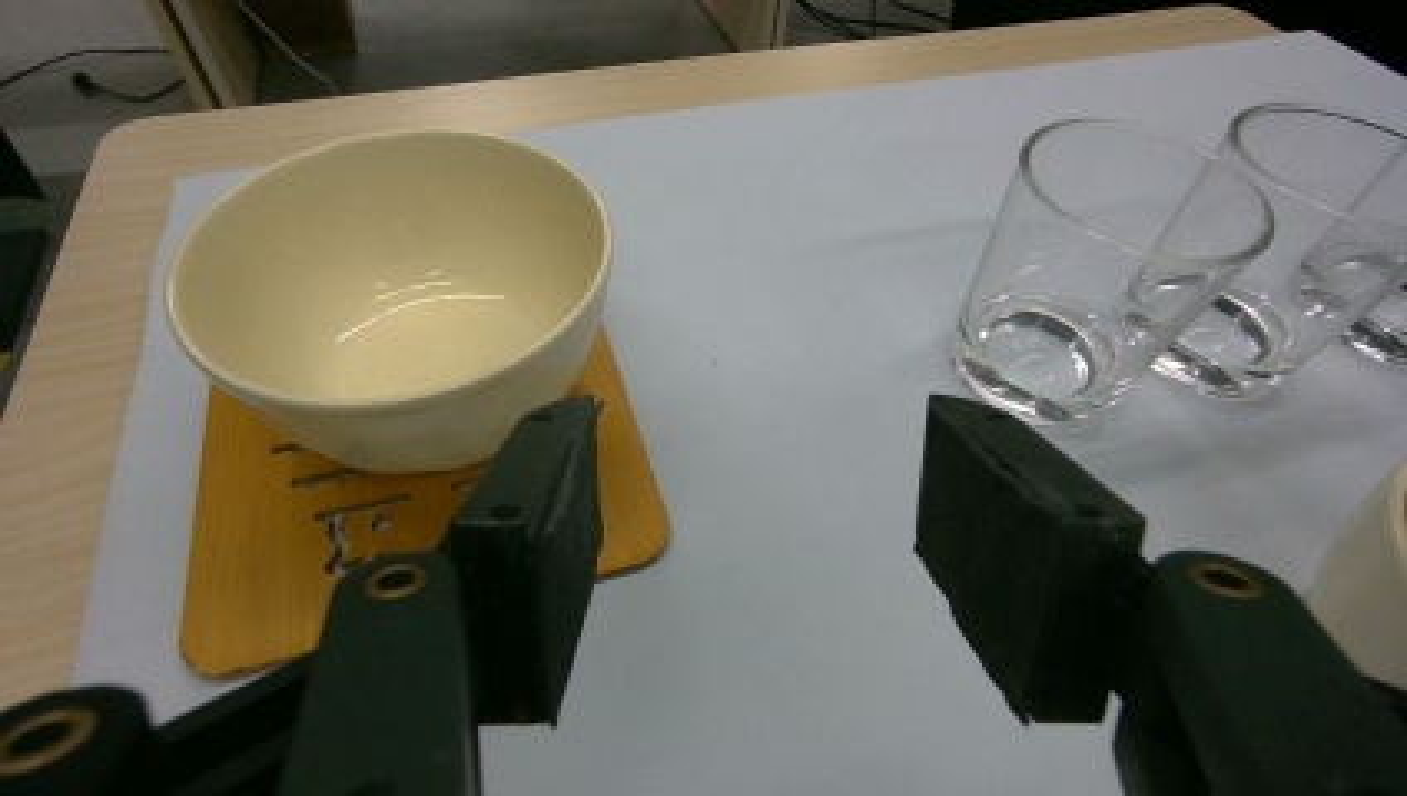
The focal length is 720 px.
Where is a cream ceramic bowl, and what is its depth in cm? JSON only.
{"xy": [393, 273], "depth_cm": 25.8}
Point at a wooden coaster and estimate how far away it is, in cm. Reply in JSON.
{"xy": [300, 519], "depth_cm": 22.2}
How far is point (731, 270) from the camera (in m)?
0.31
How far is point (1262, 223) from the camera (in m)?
0.21
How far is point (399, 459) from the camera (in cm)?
19.6
